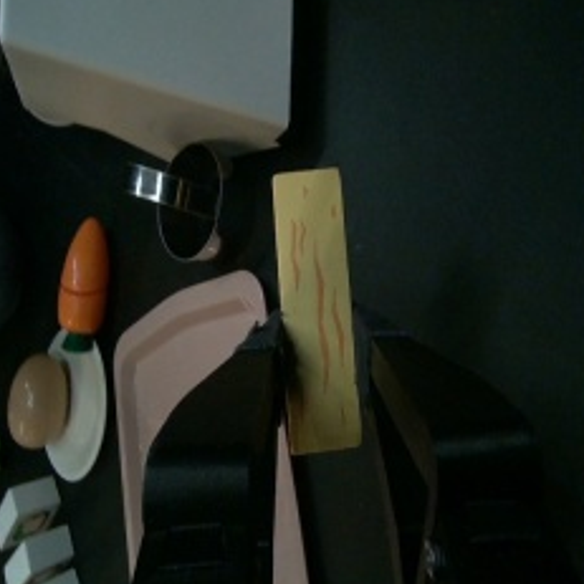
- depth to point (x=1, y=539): 338 mm.
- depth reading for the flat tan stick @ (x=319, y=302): 127 mm.
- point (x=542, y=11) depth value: 175 mm.
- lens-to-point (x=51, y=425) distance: 340 mm.
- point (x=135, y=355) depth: 304 mm.
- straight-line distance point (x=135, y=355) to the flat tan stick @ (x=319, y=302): 220 mm.
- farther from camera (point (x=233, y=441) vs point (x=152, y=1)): Point (x=152, y=1).
